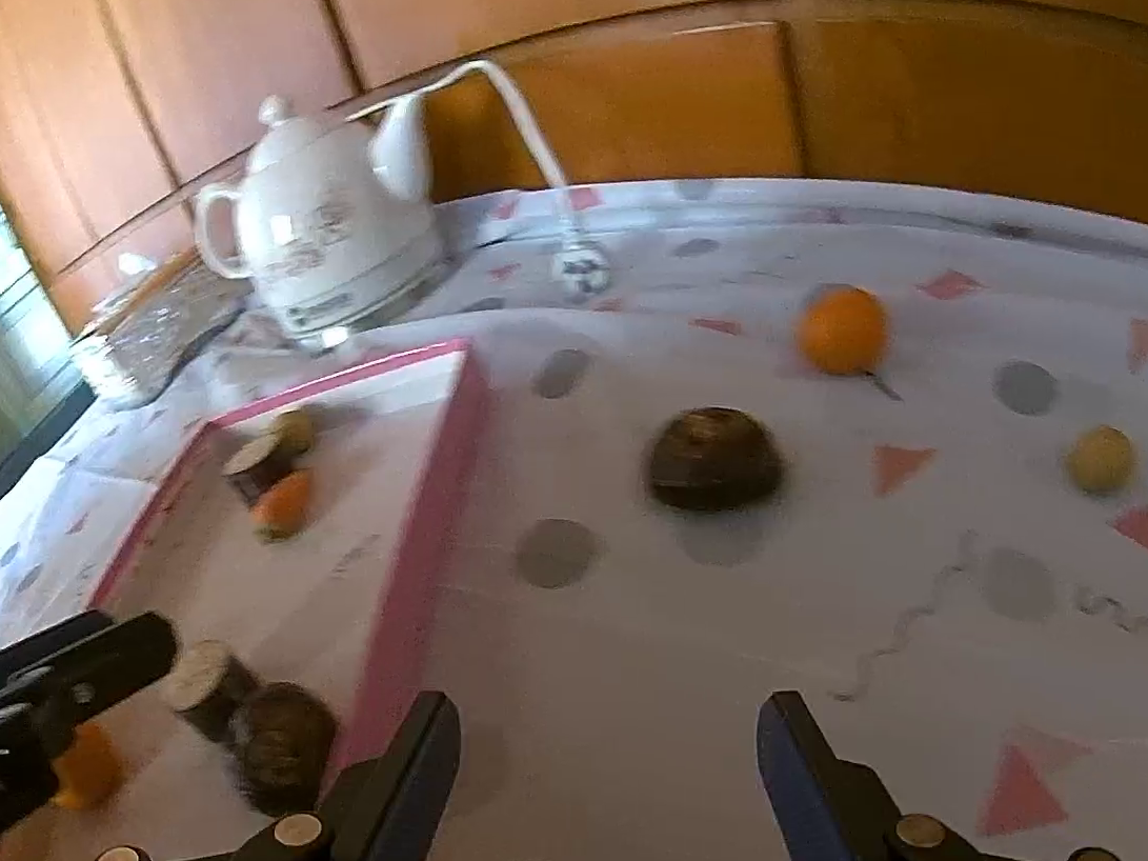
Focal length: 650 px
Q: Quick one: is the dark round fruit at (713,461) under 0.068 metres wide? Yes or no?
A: Yes.
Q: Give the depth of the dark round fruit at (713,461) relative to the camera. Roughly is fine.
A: It's about 22 centimetres away.
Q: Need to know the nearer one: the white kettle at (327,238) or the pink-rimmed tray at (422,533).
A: The pink-rimmed tray is in front.
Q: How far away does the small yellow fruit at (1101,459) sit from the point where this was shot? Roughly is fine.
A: Depth: 19 centimetres.
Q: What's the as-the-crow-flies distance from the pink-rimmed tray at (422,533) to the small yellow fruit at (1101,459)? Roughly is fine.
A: The distance is about 25 centimetres.
